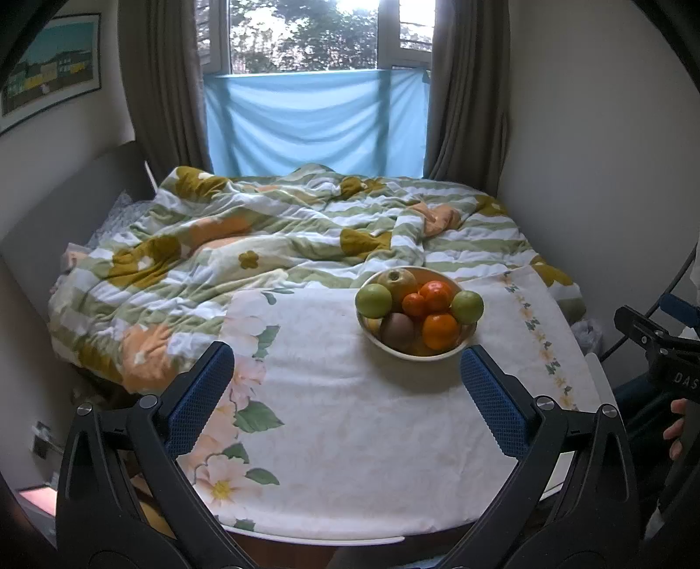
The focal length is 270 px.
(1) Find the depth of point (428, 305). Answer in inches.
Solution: approx. 16 inches
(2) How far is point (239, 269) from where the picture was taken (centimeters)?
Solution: approx. 79 centimeters
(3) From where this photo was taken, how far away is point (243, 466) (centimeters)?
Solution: approx. 25 centimeters
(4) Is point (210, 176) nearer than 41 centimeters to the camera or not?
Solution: no
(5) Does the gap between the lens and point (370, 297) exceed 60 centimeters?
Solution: no
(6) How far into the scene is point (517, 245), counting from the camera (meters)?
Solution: approx. 0.91 meters
